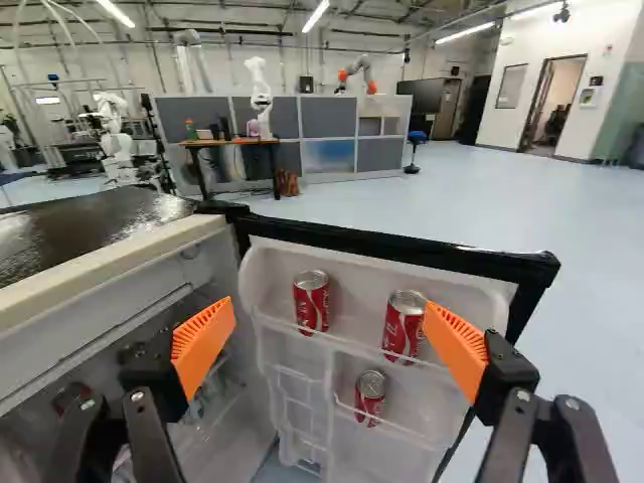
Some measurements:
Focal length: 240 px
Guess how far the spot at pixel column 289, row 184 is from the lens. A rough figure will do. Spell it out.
three hundred thirty-five centimetres
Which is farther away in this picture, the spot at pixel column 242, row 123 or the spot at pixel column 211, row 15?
the spot at pixel column 211, row 15
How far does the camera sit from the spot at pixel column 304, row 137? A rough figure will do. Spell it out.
three hundred forty-four centimetres
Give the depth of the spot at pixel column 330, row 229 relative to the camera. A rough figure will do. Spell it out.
thirty-six centimetres
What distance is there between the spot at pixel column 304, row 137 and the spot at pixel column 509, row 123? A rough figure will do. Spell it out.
six hundred seven centimetres
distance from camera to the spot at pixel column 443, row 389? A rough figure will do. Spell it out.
thirty-eight centimetres
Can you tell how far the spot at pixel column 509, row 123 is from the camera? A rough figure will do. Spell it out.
six hundred twenty-four centimetres
